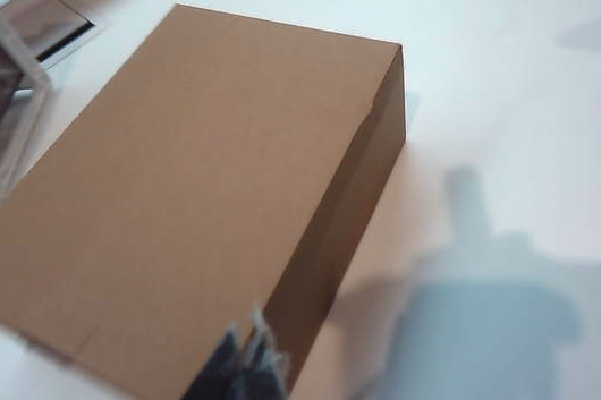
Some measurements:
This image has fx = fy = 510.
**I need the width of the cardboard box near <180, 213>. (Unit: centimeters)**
18.6

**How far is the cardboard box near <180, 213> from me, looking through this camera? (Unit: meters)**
0.255

